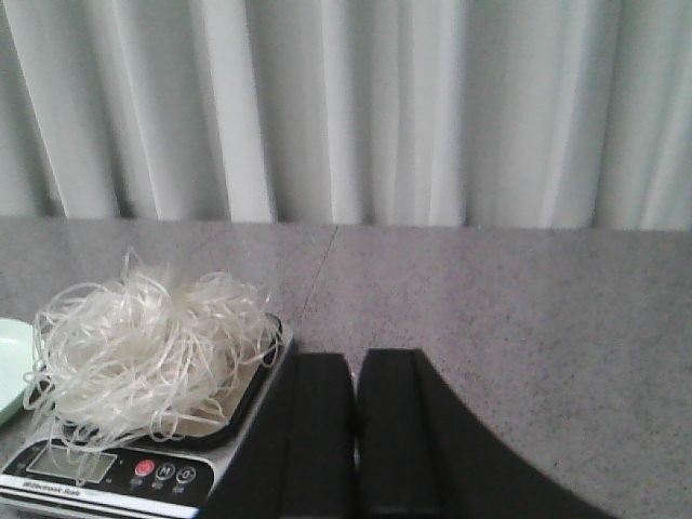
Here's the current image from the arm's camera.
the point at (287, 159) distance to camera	74 centimeters
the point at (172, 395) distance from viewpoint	34 centimeters
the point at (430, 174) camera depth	71 centimeters
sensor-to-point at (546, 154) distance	68 centimeters
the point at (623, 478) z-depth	36 centimeters
